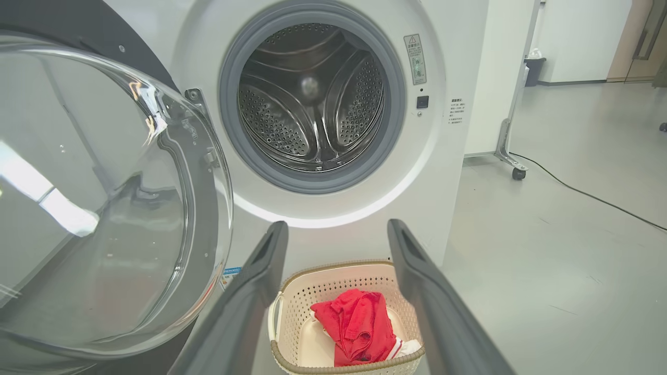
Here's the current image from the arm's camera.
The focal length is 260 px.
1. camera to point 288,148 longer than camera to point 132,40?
yes
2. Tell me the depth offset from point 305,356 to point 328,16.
-4.7 in
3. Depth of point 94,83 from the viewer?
9.5 in
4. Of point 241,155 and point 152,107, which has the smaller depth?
point 152,107
